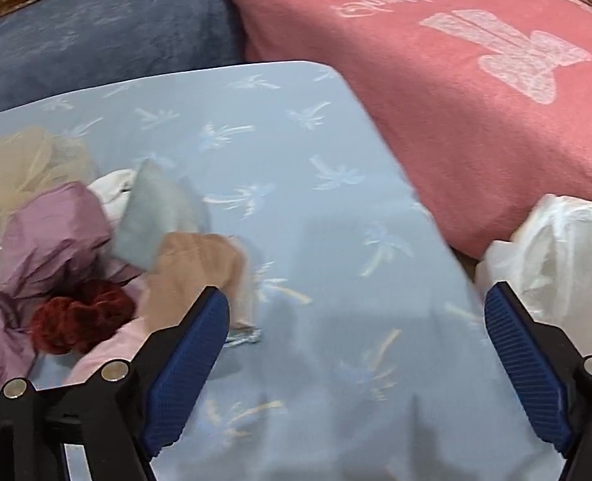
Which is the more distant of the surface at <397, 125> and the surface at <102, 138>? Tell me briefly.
My answer is the surface at <397, 125>.

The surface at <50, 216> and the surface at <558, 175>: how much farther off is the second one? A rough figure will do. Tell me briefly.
The gap is 6in.

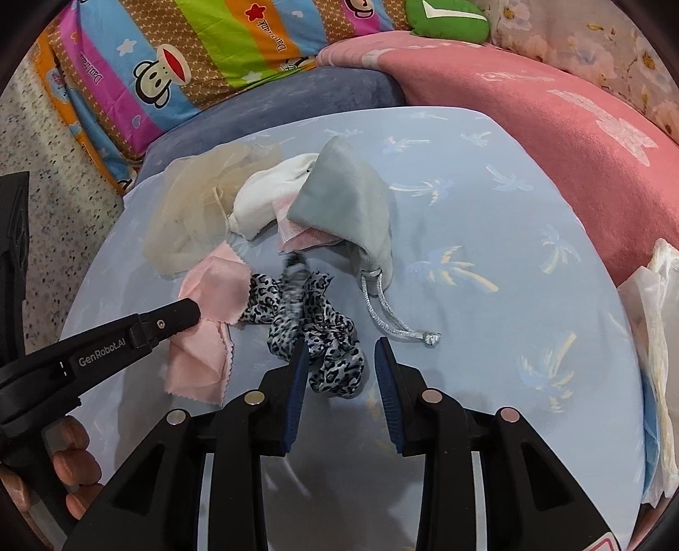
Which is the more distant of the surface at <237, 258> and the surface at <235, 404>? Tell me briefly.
My answer is the surface at <237, 258>.

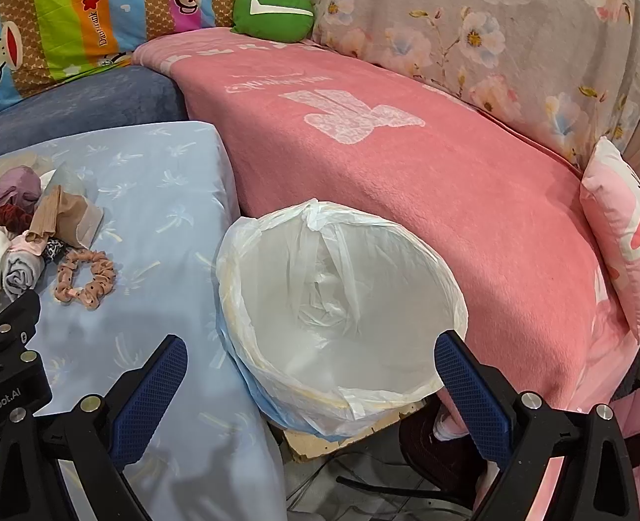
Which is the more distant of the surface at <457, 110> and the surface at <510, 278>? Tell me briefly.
My answer is the surface at <457, 110>.

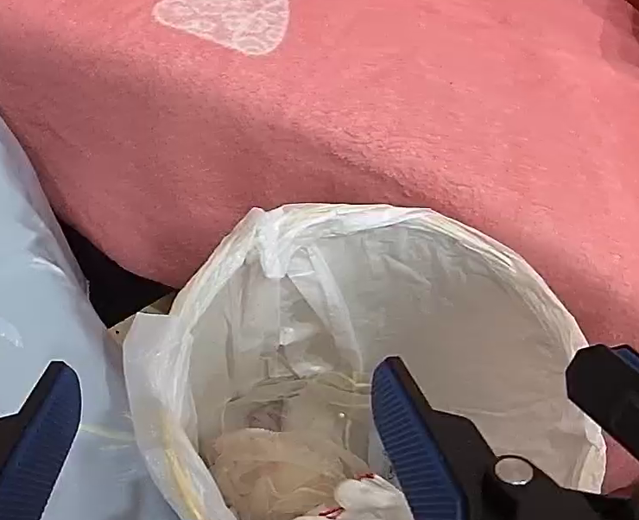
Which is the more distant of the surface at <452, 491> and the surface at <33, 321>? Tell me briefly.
My answer is the surface at <33, 321>.

